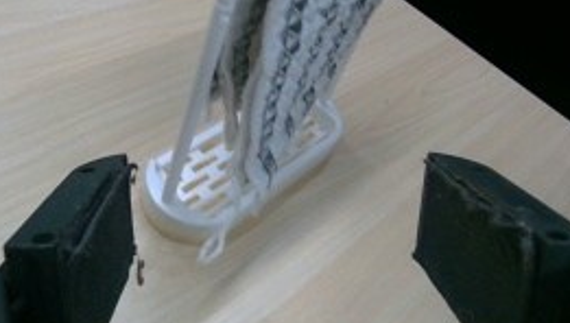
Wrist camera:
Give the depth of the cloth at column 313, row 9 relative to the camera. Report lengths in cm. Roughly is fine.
around 20 cm

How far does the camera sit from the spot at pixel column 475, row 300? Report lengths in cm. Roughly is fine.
around 8 cm

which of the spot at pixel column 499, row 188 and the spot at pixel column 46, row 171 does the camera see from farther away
the spot at pixel column 46, row 171

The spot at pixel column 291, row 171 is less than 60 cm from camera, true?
yes

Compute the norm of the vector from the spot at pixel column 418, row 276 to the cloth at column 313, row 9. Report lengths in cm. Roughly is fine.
around 21 cm

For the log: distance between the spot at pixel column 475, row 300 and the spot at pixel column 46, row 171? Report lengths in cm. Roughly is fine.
around 28 cm

